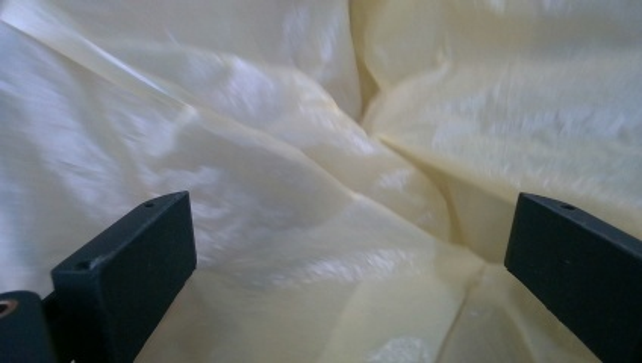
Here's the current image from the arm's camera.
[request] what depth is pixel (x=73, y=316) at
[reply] 2 in
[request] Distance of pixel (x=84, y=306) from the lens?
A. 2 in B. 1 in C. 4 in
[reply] A.
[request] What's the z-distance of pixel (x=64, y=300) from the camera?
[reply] 2 in
